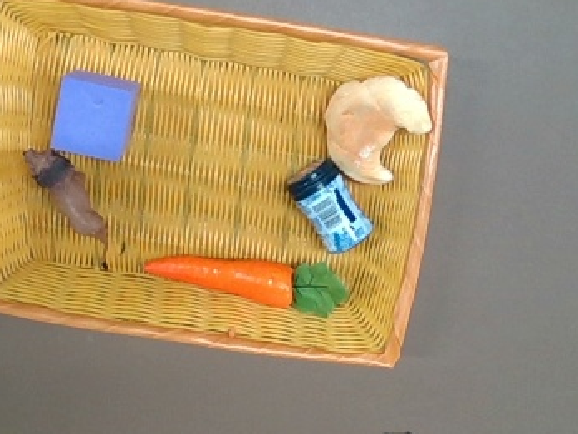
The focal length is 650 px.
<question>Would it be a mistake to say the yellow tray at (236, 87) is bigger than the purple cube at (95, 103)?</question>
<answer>no</answer>
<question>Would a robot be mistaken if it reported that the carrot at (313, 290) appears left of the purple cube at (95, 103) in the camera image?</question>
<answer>yes</answer>
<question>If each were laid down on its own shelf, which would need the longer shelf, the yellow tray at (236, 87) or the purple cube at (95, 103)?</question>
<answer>the yellow tray</answer>
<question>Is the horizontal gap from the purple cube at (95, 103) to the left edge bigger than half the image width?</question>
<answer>no</answer>
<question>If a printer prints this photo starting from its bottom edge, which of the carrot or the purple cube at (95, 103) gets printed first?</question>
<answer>the carrot</answer>
